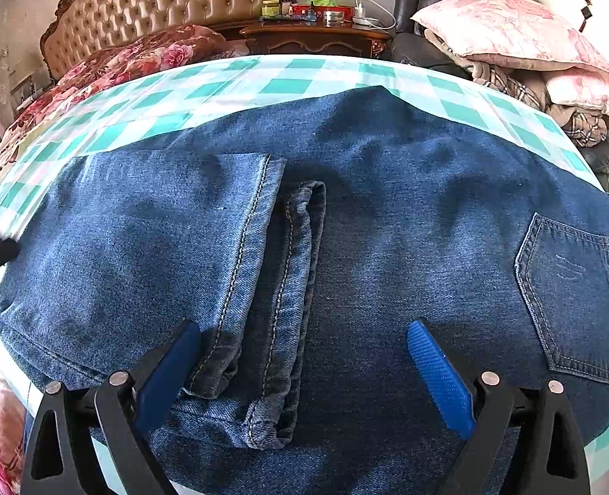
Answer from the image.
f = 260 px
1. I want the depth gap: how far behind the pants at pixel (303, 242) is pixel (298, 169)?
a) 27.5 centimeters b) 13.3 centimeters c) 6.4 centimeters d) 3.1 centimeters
d)
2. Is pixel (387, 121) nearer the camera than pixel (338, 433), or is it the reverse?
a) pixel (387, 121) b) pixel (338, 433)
b)
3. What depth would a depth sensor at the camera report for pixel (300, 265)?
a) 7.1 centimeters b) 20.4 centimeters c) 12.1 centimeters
c)
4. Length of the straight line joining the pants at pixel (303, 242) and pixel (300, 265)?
1.2 centimeters
